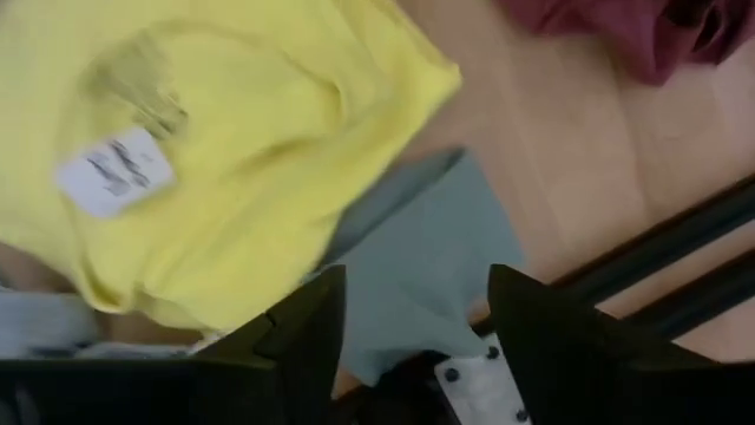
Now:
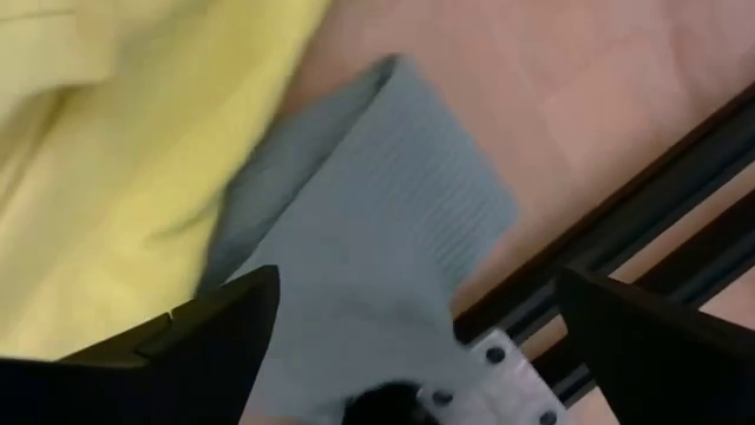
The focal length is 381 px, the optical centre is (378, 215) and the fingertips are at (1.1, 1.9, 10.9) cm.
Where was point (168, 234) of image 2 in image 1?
[316, 223]
